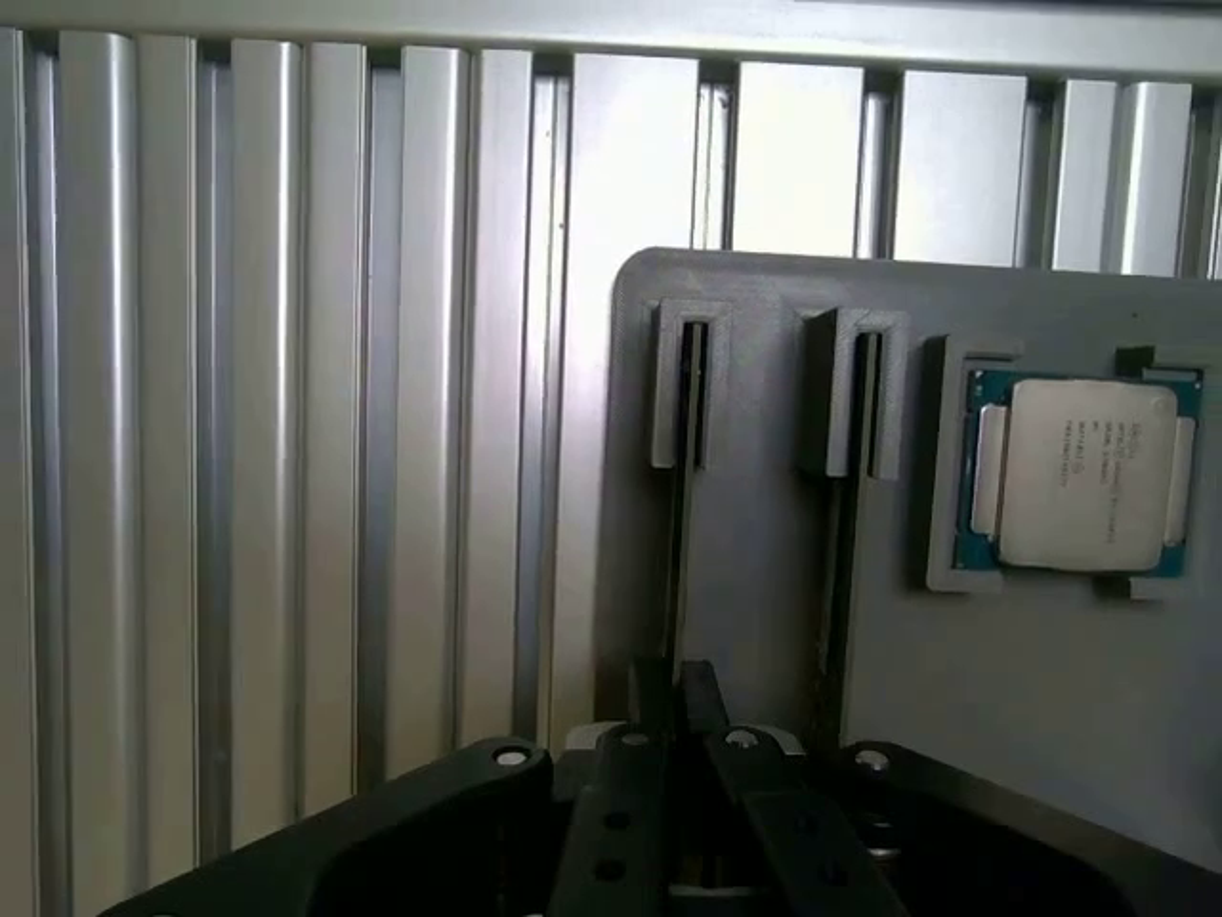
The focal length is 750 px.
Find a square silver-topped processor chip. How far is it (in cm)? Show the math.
Location: (1089, 440)
Endpoints: (1078, 571), (1096, 380)
Size in the image = √((1096 − 1078)² + (571 − 380)²) = 192 px
Physical size ≈ 4.3 cm
Distance from the camera = focal length × physical size ÷ size in the image = 750 × 4.3 ÷ 192 = 16.8 cm
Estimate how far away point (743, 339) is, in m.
0.179
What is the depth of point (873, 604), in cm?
18.2
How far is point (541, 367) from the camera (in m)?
0.184
